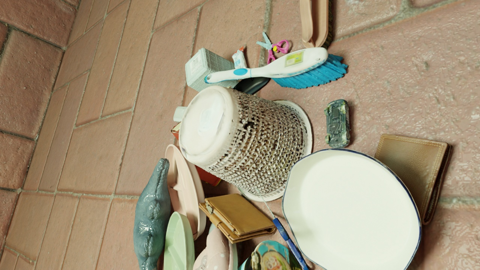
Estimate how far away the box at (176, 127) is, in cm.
80.6
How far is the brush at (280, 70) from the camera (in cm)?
73.4
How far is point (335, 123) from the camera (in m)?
0.60
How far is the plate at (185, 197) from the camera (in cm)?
81.1
